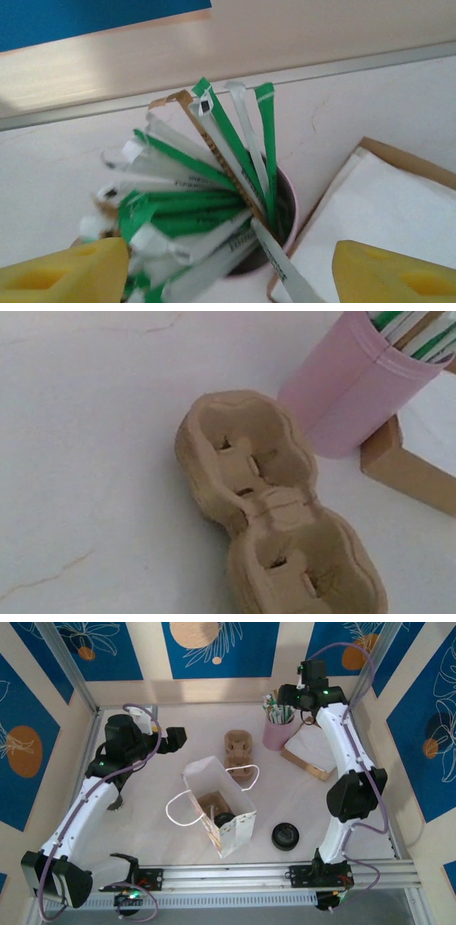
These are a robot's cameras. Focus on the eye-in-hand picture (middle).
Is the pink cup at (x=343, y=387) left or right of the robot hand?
Right.
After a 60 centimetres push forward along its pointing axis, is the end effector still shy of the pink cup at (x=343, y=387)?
No.
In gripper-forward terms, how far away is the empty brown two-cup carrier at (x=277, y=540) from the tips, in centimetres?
Around 23 centimetres.
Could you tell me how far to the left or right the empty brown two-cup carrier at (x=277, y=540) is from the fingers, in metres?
0.04 metres right.
